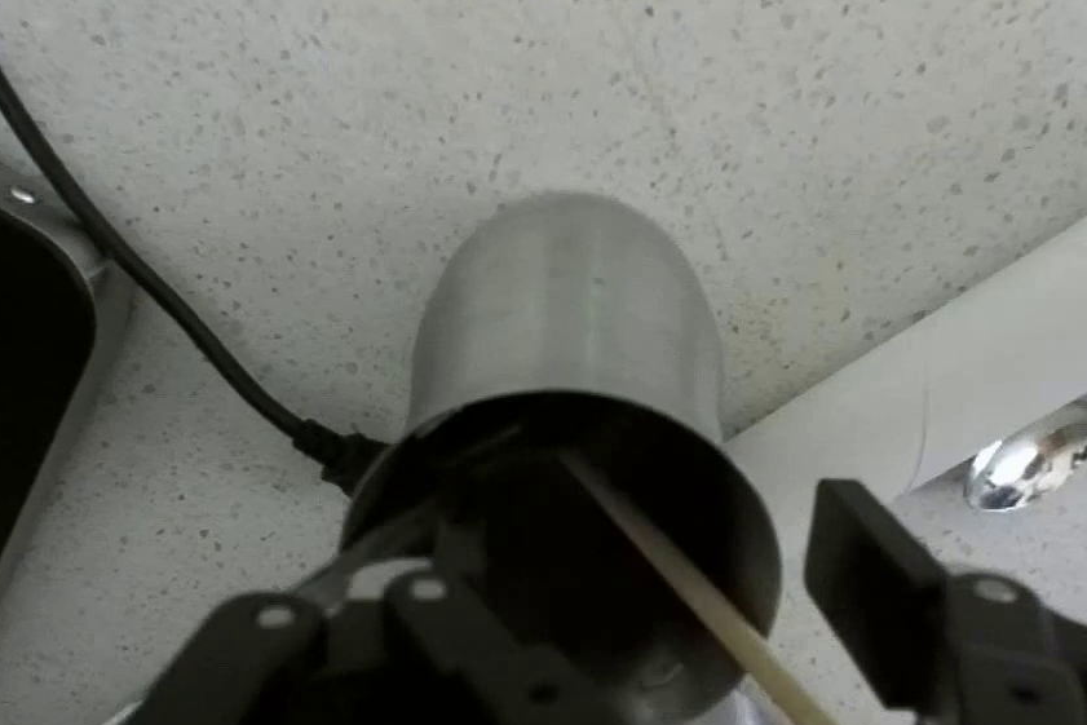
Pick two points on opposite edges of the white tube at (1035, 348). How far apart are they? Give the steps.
Actual size ≈ 4.2 cm
Opposite edges: (991, 277), (1069, 402)
Apparent size = √((1069 − 991)² + (402 − 277)²) = 147 px
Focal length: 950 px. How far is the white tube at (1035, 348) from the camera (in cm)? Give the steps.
Depth = focal length × actual size / apparent size = 950 × 4.2 / 147 = 27.1 cm
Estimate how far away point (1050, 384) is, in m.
0.272
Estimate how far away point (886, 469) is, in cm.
29.1
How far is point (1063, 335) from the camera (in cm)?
26.7
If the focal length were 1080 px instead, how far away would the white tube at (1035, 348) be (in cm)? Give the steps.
Depth = focal length × actual size / apparent size = 1080 × 4.2 / 147 = 30.9 cm
